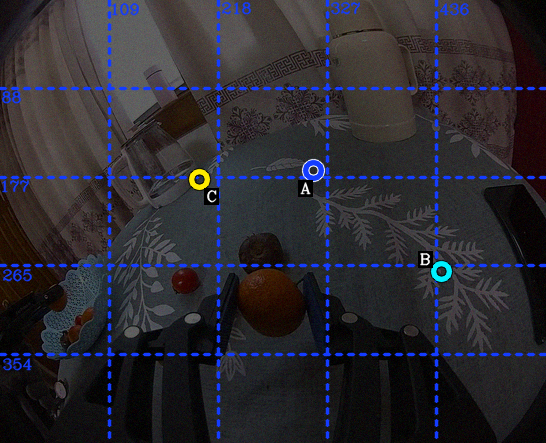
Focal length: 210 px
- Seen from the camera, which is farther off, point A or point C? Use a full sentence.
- Measured from the camera, the farther of point A and point C is point C.
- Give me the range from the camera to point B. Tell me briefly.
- Measured from the camera, point B is 116 mm away.
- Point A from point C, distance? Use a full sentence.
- distance from point A to point C is roughly 297 mm
